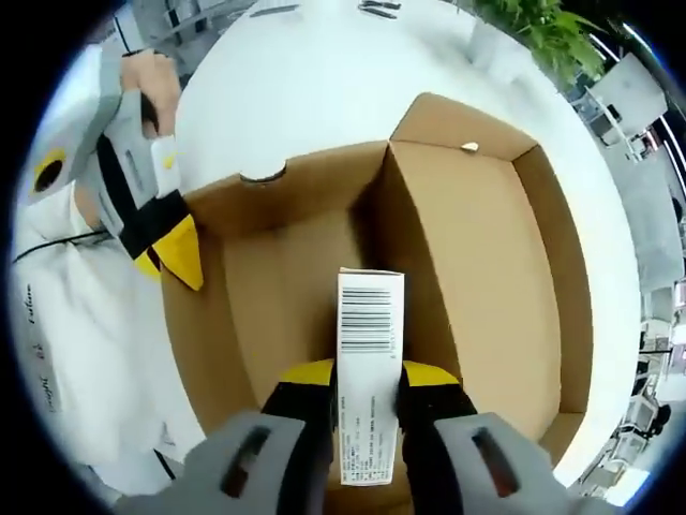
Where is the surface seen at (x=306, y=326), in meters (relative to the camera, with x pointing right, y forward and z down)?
(-0.047, 0.183, 0.055)

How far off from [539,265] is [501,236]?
0.207 ft

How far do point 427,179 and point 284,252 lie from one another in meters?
0.13

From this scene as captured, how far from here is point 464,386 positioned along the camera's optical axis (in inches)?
3.98

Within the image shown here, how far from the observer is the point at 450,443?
4.4cm

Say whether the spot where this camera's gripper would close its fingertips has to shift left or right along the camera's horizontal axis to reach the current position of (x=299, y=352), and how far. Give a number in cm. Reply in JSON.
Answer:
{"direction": "left", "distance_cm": 6.4}

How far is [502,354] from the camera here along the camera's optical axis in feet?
0.38

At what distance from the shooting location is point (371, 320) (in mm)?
92

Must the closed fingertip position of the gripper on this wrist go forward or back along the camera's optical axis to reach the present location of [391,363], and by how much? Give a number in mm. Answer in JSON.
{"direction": "back", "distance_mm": 38}

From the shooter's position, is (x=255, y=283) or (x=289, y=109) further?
(x=289, y=109)

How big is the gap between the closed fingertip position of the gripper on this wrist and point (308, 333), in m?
0.08

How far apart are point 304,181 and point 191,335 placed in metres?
0.13

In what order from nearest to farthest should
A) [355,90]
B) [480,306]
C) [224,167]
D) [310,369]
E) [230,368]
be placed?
[310,369] → [480,306] → [230,368] → [224,167] → [355,90]

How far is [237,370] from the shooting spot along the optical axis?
15.4cm

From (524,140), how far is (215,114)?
37.2cm

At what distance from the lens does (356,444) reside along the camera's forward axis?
0.272 ft

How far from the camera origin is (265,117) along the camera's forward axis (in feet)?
0.73

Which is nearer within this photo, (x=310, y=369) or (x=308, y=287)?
(x=310, y=369)

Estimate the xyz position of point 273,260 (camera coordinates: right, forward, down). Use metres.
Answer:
(-0.077, 0.189, -0.001)

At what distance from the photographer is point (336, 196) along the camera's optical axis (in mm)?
166

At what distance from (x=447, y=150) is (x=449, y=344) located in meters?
0.13

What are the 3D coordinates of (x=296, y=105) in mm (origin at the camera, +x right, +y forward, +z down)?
(-83, 231, -201)

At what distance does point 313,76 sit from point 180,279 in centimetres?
32.0

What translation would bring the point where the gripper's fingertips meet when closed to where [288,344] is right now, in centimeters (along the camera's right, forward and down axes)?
(-7.3, 5.0, 1.6)

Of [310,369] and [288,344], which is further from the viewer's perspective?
[288,344]

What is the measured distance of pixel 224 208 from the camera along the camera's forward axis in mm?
130

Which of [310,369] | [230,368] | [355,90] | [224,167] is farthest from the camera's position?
[355,90]
